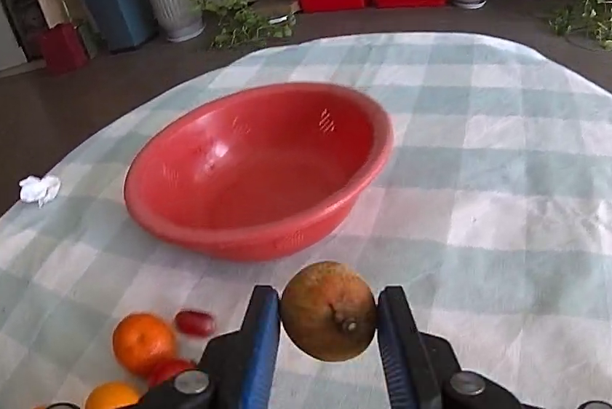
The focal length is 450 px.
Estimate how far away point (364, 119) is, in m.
0.330
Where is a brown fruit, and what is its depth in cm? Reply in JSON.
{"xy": [328, 310], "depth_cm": 11.4}
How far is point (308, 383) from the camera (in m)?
0.228
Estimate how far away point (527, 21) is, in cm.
171.4
